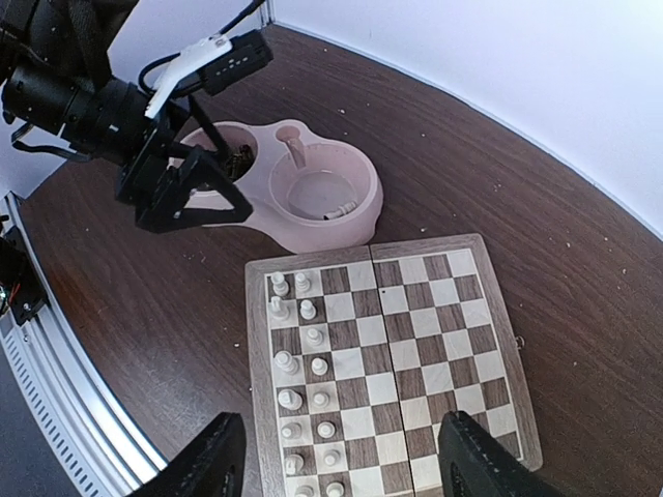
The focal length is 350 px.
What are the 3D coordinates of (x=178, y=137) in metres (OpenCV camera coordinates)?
(-0.265, -0.182, 0.531)

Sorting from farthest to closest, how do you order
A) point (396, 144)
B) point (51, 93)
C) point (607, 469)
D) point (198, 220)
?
1. point (396, 144)
2. point (607, 469)
3. point (198, 220)
4. point (51, 93)

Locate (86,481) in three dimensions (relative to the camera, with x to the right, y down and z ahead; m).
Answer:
(-0.293, 0.277, 0.274)

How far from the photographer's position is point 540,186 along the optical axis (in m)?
0.483

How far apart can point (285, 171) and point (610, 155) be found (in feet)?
1.750

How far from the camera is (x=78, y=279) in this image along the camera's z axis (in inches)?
15.94

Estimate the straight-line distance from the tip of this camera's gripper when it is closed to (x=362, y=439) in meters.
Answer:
0.247

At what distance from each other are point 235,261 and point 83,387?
26.1 centimetres

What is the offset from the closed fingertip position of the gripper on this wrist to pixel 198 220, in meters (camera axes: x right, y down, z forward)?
(-0.100, -0.073, 0.145)

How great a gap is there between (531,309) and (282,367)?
305 mm

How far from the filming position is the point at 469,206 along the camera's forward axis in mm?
462

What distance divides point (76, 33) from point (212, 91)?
0.343 feet

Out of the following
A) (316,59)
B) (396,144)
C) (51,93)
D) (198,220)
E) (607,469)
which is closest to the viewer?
(51,93)

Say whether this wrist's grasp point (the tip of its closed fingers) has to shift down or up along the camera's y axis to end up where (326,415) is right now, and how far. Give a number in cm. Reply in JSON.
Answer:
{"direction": "down", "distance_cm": 10.9}

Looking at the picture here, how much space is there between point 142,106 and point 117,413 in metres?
0.337

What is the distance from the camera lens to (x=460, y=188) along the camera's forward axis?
47.6cm

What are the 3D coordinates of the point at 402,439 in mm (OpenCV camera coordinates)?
(63, 186, 299)

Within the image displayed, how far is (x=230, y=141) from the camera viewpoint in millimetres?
485

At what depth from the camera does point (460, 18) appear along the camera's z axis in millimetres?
484

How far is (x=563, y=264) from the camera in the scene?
0.418m

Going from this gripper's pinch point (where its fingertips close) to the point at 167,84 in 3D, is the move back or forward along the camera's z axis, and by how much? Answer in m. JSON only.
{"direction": "forward", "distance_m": 0.110}

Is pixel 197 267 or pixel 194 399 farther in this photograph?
pixel 197 267

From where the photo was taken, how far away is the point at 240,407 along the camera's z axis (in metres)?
0.337

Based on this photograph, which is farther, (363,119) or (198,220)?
(363,119)

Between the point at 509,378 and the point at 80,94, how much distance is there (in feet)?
1.473

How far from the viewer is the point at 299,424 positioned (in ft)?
1.012

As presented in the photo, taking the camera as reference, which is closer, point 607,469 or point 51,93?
point 51,93
